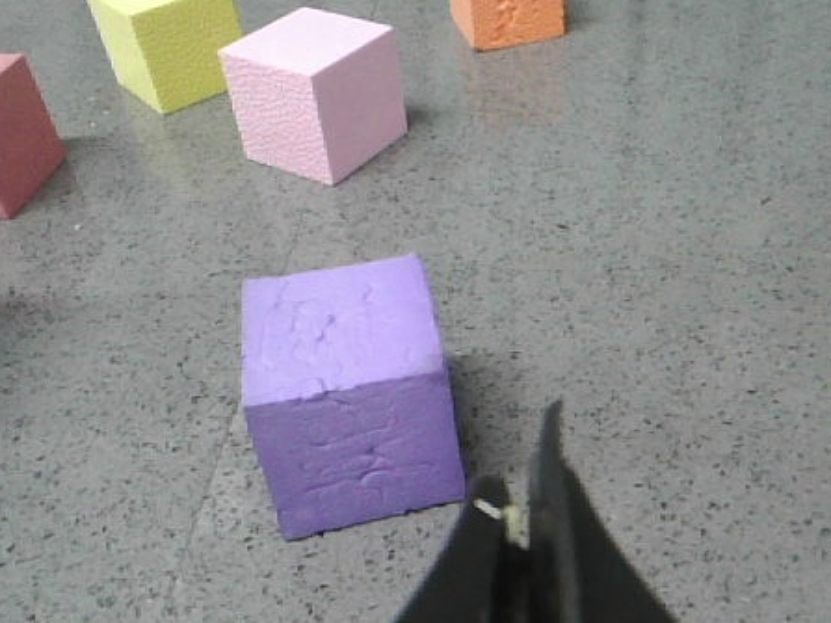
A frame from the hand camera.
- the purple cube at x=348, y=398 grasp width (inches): 2.2
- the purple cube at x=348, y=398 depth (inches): 10.2
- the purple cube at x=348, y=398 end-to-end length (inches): 3.2
